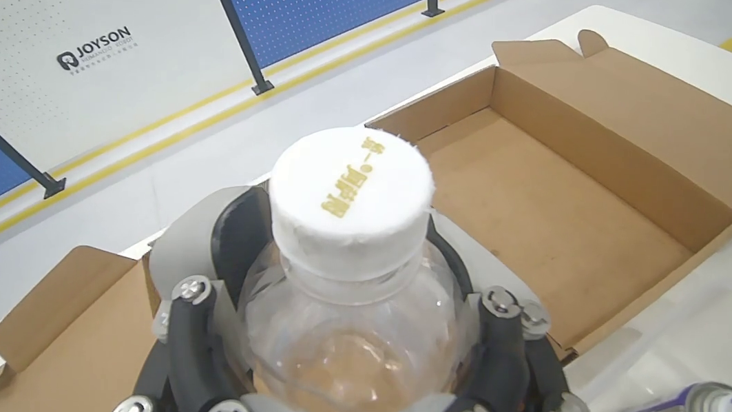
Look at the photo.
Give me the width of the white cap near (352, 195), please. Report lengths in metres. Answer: about 0.038 m
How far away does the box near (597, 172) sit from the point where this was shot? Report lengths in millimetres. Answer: about 375 mm
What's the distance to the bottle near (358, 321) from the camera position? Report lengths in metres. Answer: about 0.091 m
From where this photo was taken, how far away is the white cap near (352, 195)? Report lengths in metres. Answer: about 0.078 m
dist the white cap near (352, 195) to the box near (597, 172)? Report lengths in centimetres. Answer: about 41.7 cm
